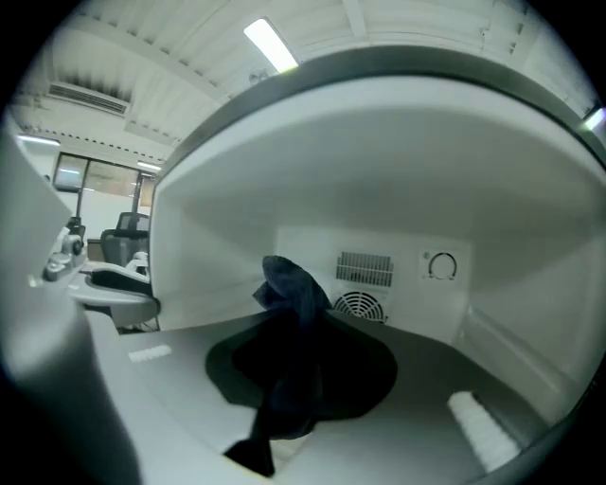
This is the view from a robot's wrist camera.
point (369,241) minus the dark cloth @ (289,294) depth = 11.2cm
deeper of point (388,308) and point (259,168) = point (388,308)
point (208,208) depth = 15.0cm
point (252,225) distance from lens = 22.6cm
measured distance the dark cloth @ (289,294) to point (238,269) = 14.1cm
depth to point (331,296) = 23.2cm
line length point (388,308) to point (369,241) = 11.1cm
camera range to point (238,269) = 20.7cm
